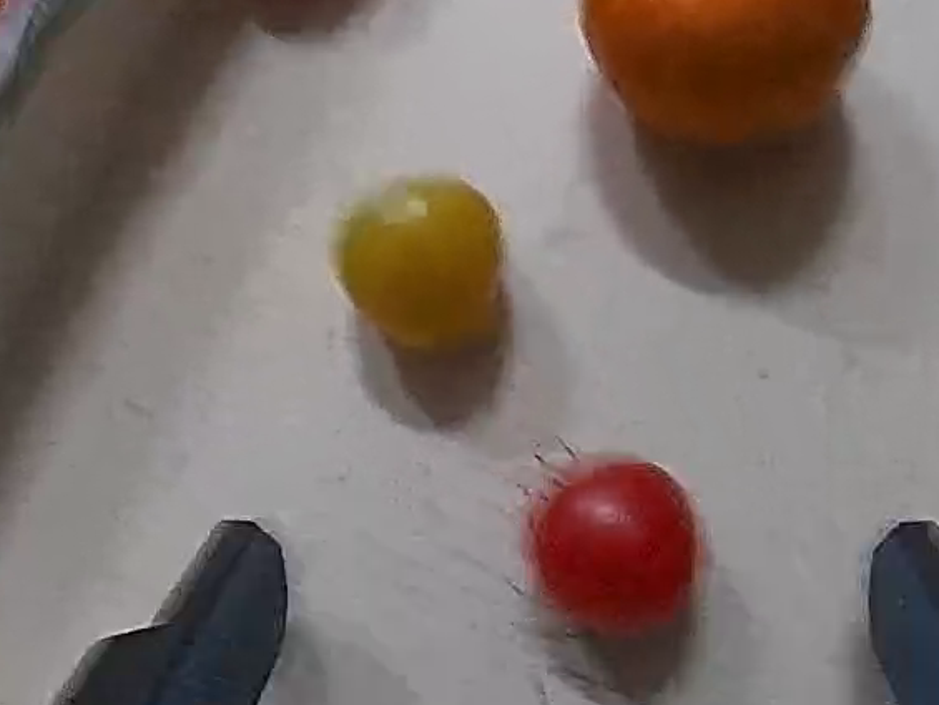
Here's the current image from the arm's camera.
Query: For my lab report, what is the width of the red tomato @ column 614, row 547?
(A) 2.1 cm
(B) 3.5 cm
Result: (A) 2.1 cm
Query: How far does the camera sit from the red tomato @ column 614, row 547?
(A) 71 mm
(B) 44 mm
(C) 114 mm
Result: (C) 114 mm
